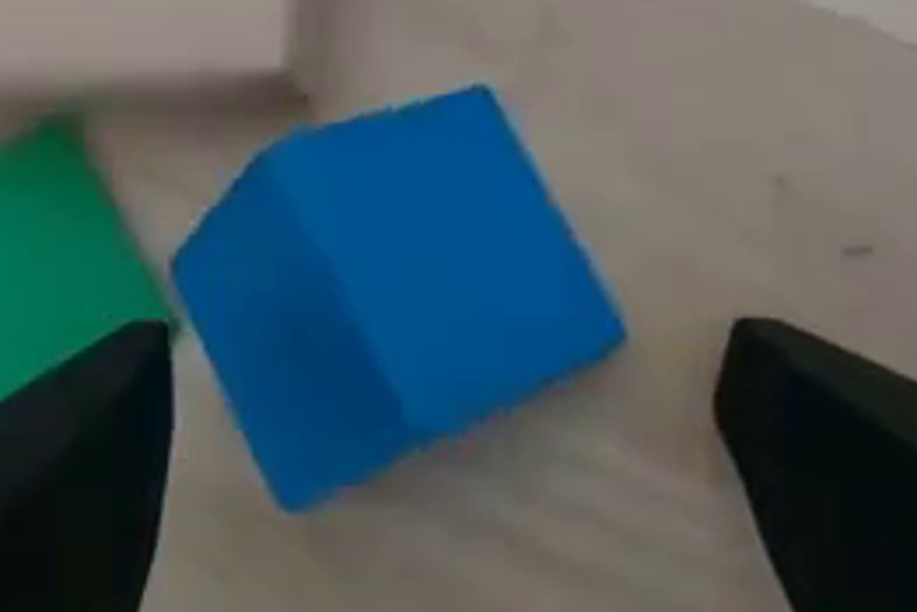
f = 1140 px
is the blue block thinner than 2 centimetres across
No
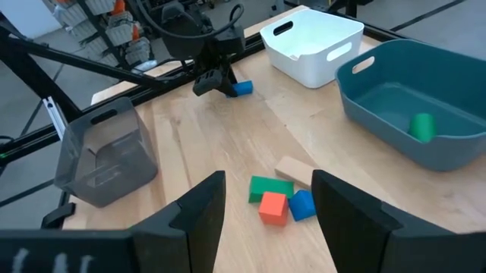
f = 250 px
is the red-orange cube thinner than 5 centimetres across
Yes
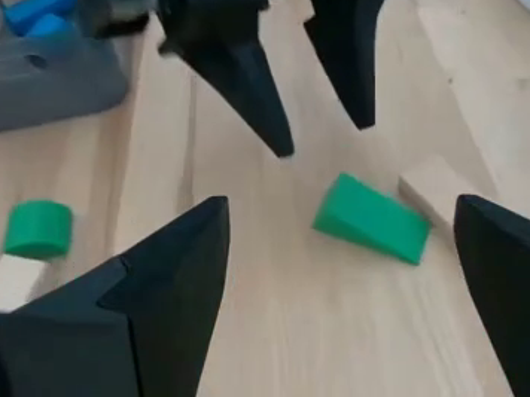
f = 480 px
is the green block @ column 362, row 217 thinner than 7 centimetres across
Yes
